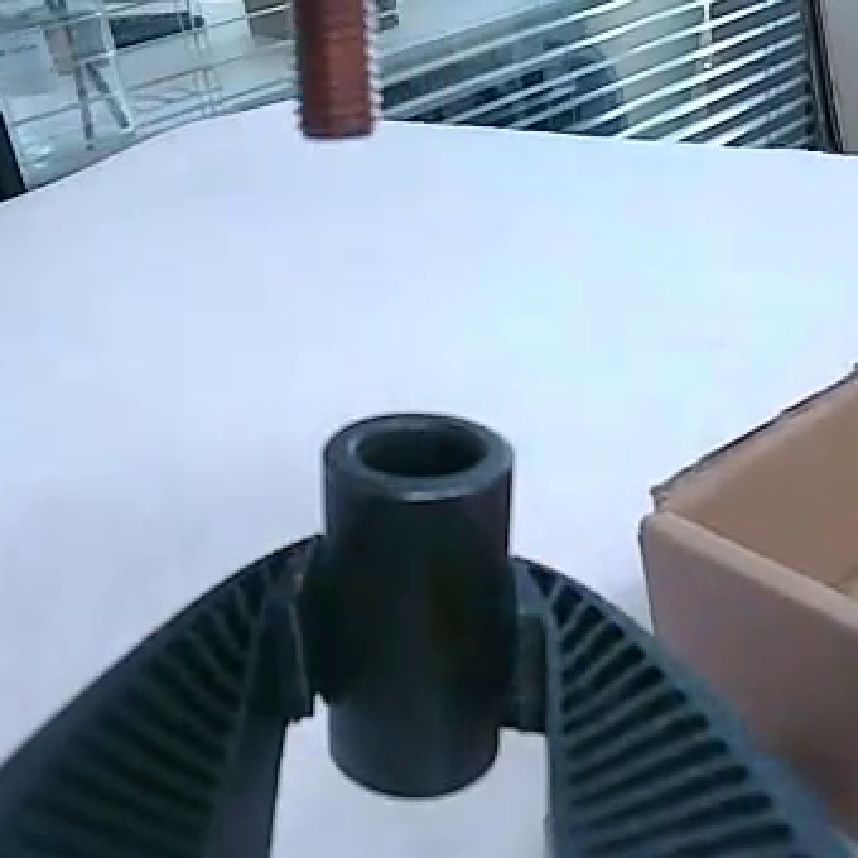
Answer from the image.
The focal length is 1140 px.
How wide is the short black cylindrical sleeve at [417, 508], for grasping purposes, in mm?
22mm
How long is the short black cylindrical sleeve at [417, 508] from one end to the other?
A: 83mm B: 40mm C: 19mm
B: 40mm
